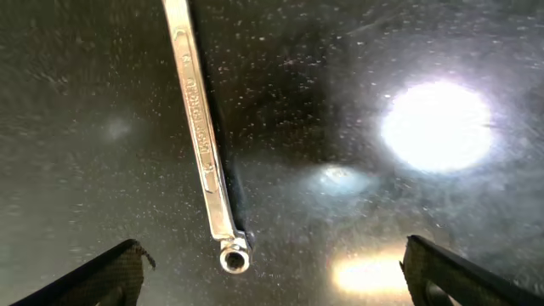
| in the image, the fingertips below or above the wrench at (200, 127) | below |
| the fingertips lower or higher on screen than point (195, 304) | higher |
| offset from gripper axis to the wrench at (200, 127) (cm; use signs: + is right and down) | [-3.9, -2.3] |
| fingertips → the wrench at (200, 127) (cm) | 7.6 |
